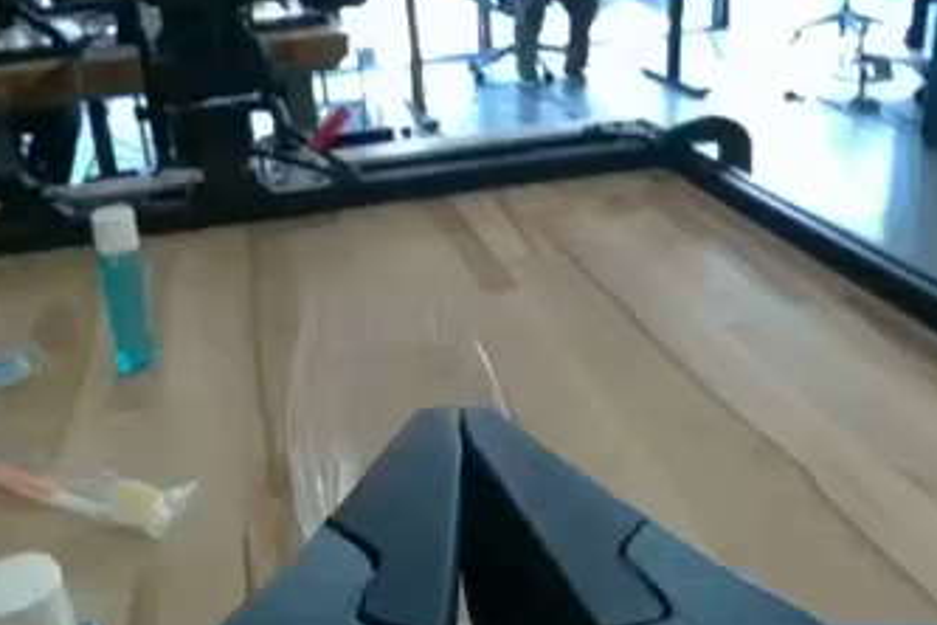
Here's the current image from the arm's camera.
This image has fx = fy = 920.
(1) How far must the end effector travel sideways and vertically to aim directly at the white cap at (15, 598)? I need it in centimeters.
Solution: 10 cm left and 9 cm down, roughly.
(2) If I'm looking through this camera, how far away is the white cap at (15, 598)? I need it in centimeters.
Solution: The depth is 21 cm.
